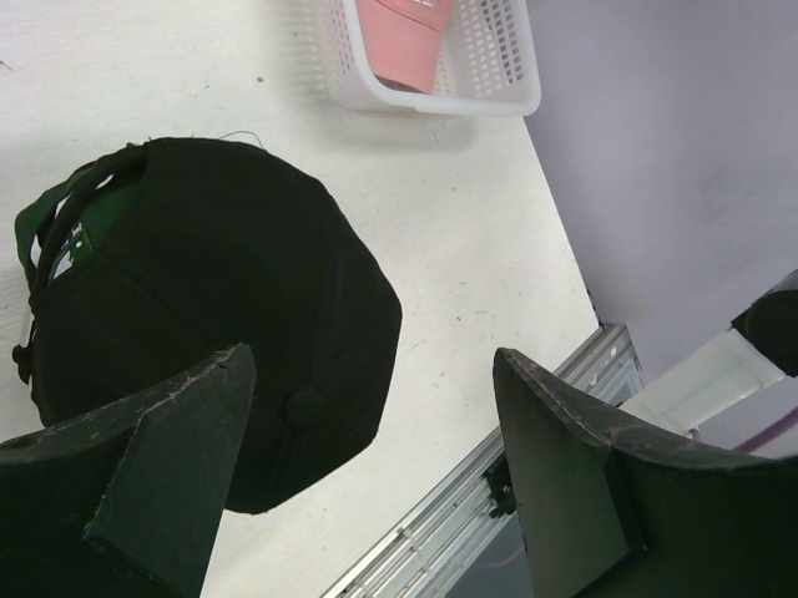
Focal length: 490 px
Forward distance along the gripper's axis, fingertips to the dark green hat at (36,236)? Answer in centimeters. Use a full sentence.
Projected onto the approach axis, the distance from the fingertips to the dark green hat at (36,236) comes to 9.3 centimeters.

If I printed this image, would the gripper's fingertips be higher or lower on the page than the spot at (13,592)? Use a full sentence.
The gripper's fingertips are higher in the image.

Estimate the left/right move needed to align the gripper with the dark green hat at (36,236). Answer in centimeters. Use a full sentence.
The left-right offset of the dark green hat at (36,236) with respect to the end effector is 16.8 centimeters to the left.

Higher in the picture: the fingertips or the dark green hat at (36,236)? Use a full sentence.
The dark green hat at (36,236) is higher in the picture.

